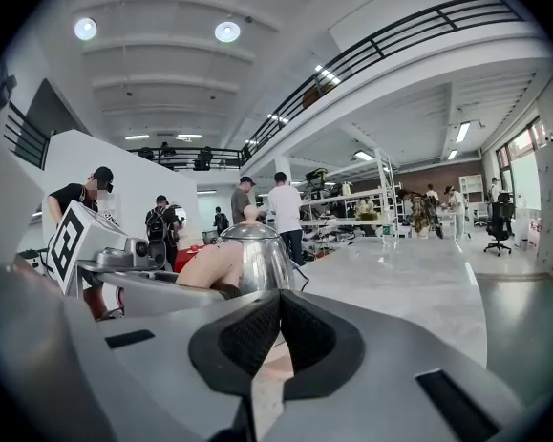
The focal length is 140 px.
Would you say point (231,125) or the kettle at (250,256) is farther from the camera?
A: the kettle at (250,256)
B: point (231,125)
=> B: point (231,125)
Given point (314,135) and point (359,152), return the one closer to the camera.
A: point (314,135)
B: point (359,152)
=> A: point (314,135)
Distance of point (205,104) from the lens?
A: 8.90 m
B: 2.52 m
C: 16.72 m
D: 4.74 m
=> D: 4.74 m
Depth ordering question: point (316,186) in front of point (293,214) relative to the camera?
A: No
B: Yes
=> A: No
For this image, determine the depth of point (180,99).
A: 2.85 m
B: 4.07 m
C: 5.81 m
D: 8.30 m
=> B: 4.07 m
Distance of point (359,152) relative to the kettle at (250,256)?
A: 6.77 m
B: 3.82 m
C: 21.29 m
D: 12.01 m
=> B: 3.82 m
